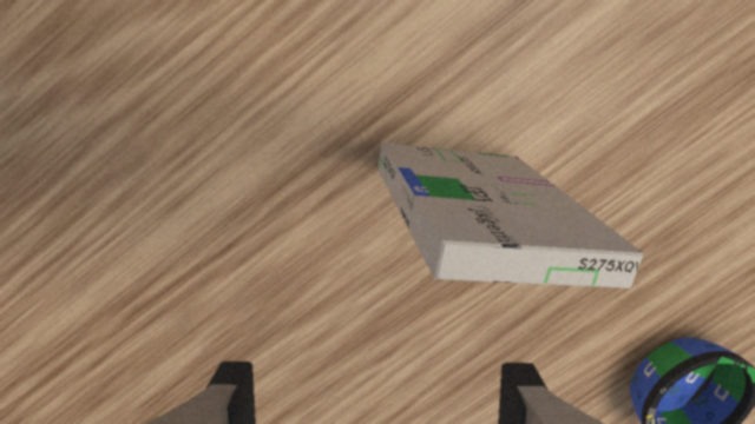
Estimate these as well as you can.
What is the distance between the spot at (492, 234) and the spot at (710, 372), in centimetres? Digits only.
27.3
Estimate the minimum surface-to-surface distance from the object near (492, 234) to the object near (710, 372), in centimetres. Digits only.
15.4
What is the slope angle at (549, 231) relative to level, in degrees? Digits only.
90
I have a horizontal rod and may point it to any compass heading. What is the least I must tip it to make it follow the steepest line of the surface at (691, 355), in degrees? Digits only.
81
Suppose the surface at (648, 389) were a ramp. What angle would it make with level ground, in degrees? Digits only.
81
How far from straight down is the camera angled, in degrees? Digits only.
26
